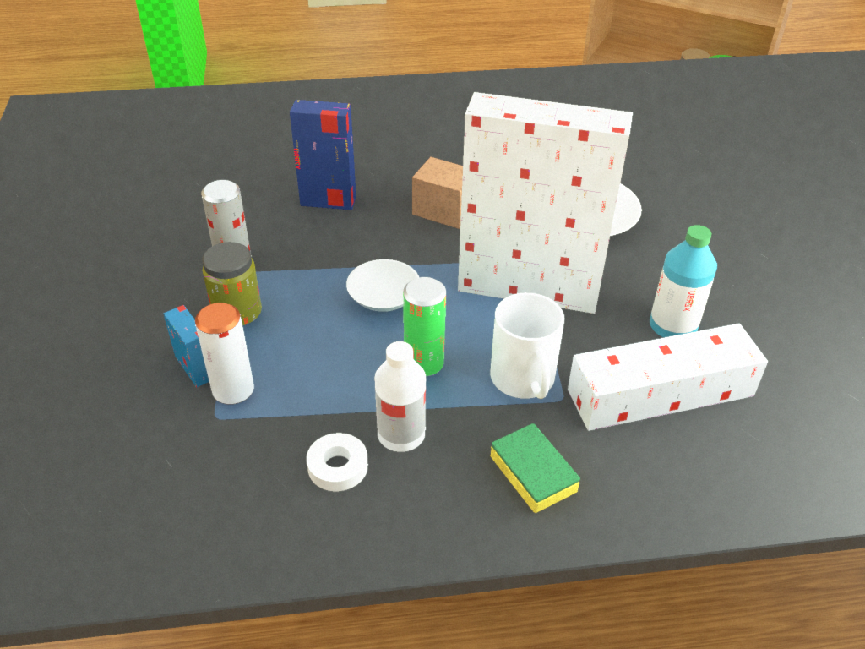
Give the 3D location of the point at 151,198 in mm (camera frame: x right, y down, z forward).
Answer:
(-460, -207, 1431)

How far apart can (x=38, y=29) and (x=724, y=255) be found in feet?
9.588

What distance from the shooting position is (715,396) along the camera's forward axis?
1.112 metres

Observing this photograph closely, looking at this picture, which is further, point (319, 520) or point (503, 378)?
point (503, 378)

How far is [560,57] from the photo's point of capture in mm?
3172

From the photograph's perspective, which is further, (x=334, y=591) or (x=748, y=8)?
(x=748, y=8)

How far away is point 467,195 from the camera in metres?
1.154

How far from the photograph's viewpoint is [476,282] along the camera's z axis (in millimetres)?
1254

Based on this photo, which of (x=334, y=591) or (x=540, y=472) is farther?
(x=540, y=472)

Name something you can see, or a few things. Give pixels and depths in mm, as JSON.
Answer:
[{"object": "can", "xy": [225, 213], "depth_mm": 1220}, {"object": "mug", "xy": [526, 356], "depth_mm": 1073}]

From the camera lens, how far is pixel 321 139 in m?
1.327

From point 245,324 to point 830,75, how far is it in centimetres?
129.1

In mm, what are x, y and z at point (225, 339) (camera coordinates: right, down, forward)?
(-245, 17, 1031)

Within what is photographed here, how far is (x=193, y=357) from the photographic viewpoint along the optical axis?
1099mm

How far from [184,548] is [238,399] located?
0.691 feet

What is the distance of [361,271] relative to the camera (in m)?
1.270

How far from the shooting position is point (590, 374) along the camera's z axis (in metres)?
1.068

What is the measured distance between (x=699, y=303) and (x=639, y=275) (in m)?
0.157
